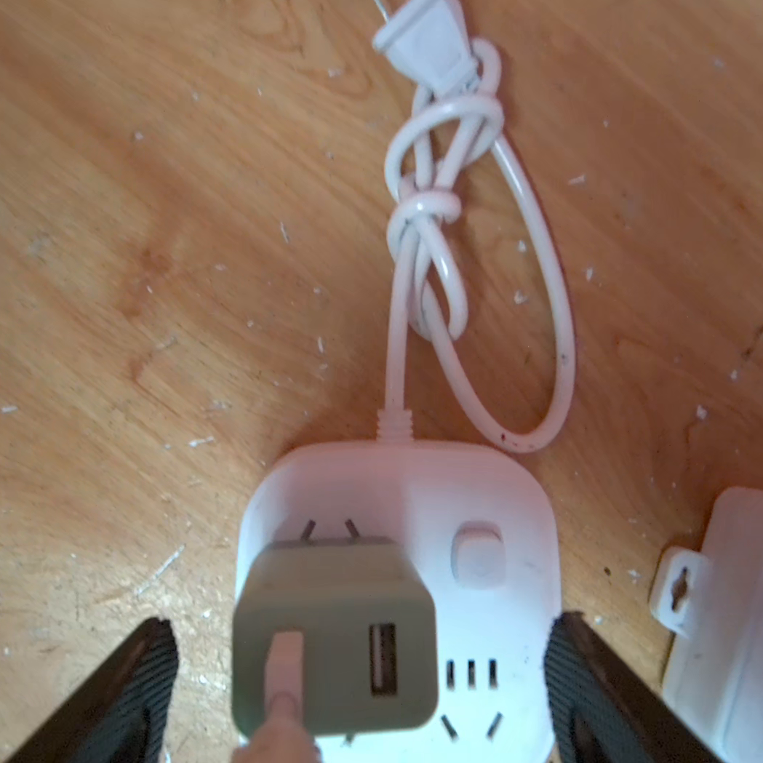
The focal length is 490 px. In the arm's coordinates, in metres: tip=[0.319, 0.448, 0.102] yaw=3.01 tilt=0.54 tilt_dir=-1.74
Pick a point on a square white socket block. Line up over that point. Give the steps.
Square white socket block: at (502, 481)
Where the gripper would land: (355, 632)
Error right in the picture: about 0.046 m
Error up in the picture: about 0.019 m
Picture right, in the arm's axes = (cos(yaw), sin(yaw)) = (cos(3.01), sin(3.01)) = (-0.991, 0.131)
Picture up, in the arm's axes = (-sin(yaw), cos(yaw)) = (-0.131, -0.991)
Move = error right * picture right + error up * picture up = 0.046 * (-0.991, 0.131) + 0.019 * (-0.131, -0.991) = (-0.048, -0.013) m
Target = tip + move = (0.319, 0.448) + (-0.048, -0.013) = (0.271, 0.435) m
Distance to move = sqrt((-0.048)^2 + (-0.013)^2) = 0.050 m
Lined up before moving (within 0.02 m)? 0.050 >= 0.02, so no
